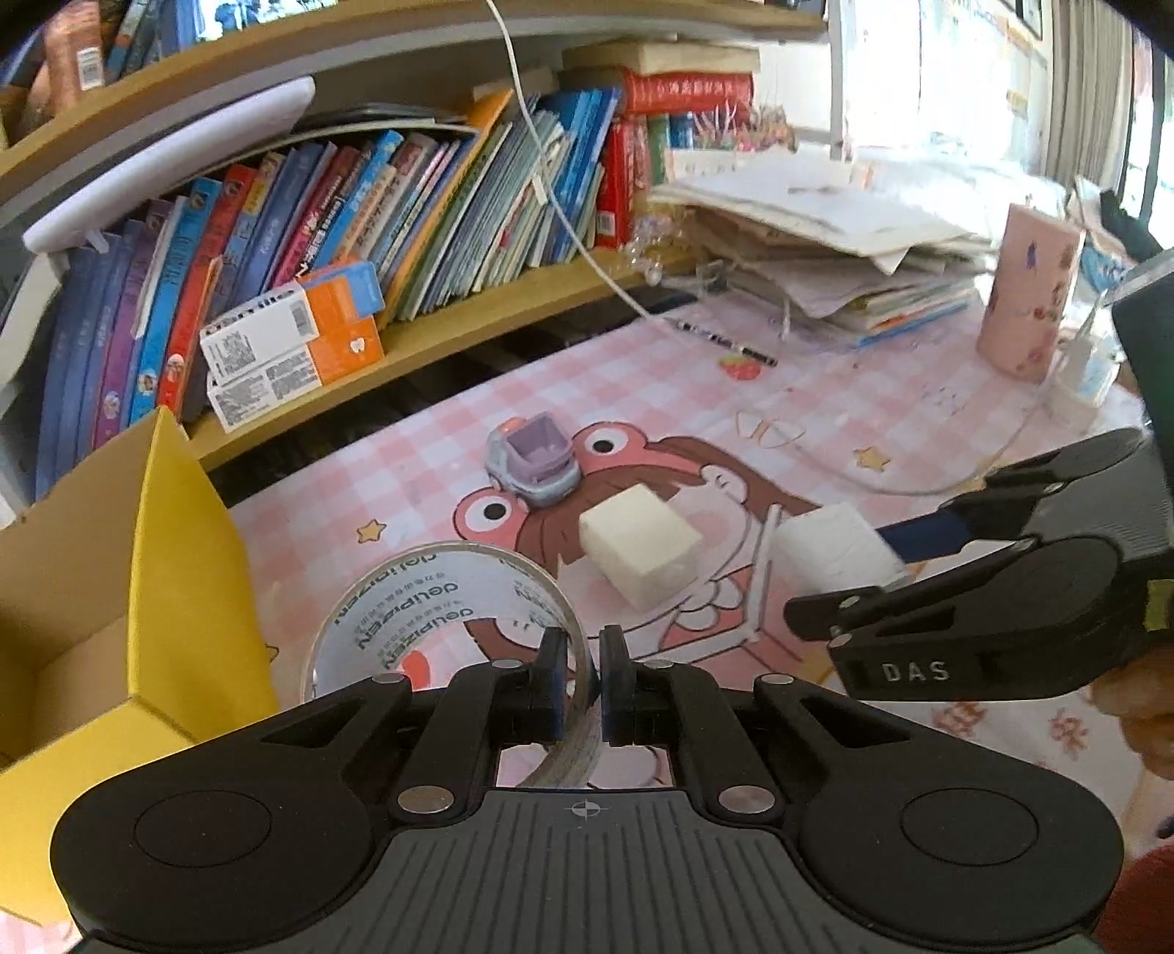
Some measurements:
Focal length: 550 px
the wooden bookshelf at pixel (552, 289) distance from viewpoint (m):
0.48
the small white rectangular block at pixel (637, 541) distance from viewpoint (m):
0.26
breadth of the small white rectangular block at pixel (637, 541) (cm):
6
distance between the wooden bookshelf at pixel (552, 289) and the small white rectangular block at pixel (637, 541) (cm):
32
